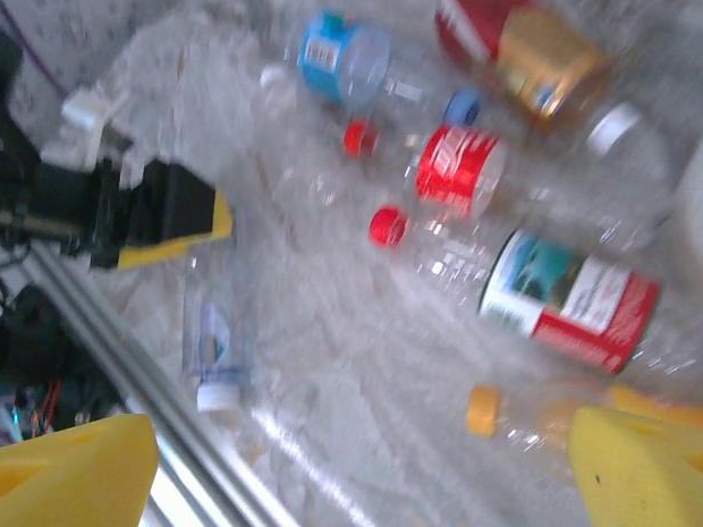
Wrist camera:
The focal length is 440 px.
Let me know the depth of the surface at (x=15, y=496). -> 2.4 inches
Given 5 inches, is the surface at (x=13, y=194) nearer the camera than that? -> no
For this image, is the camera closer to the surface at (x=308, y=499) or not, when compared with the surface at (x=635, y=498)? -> no
